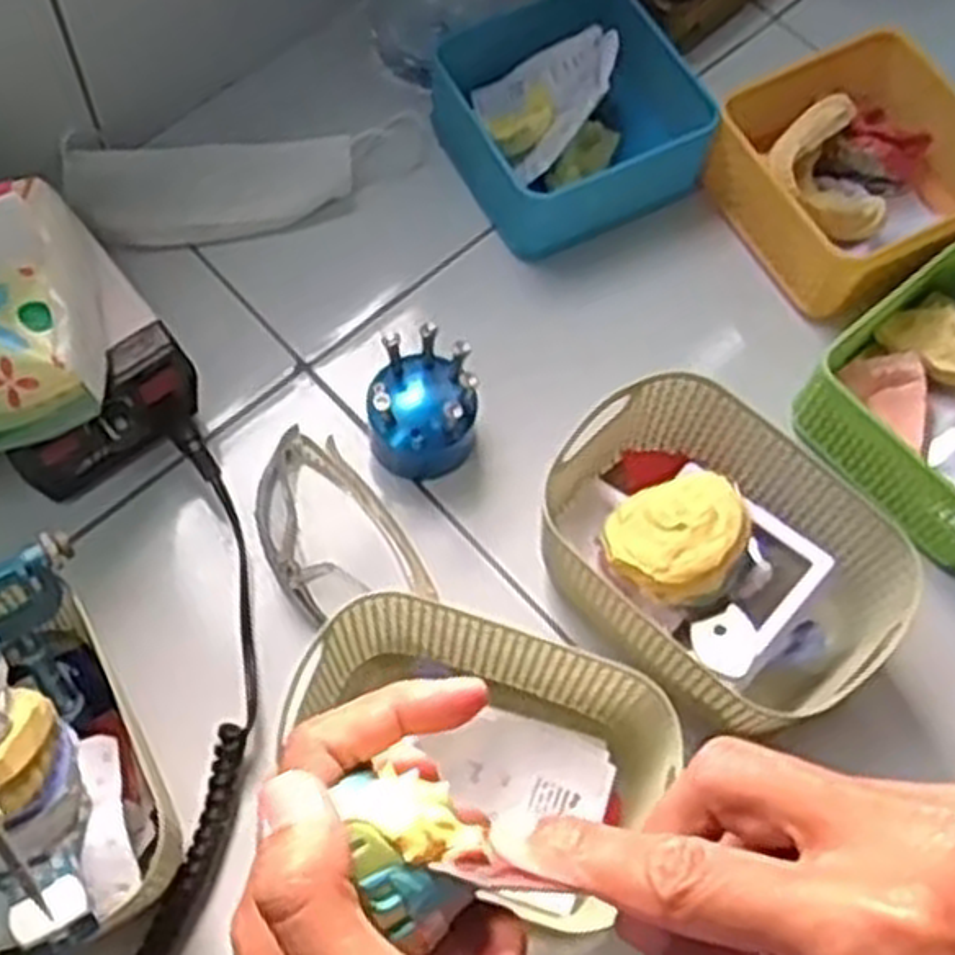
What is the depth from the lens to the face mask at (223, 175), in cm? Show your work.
Edges: (62, 190), (424, 154)
Real span across the view ≈ 21.8 cm
Apparent span = √((424 - 62)² + (190 - 154)²) = 364 px
Focal length ≈ 1200 px
Distance from the camera = focal length × real span / apparent span = 1200 × 21.8 / 364 = 71.9 cm
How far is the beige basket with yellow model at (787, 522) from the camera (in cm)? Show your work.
Edges: (572, 433), (869, 678)
Real span across the view ≈ 19.1 cm
Apparent span = √((869 - 572)² + (678 - 433)²) = 385 px
Distance from the camera = focal length × real span / apparent span = 1200 × 19.1 / 385 = 59.5 cm
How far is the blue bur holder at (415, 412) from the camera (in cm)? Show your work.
Edges: (421, 325), (421, 482)
Real span across the view ≈ 8.5 cm
Apparent span = 482 - 325 = 157 px
Distance from the camera = focal length × real span / apparent span = 1200 × 8.5 / 157 = 65.0 cm
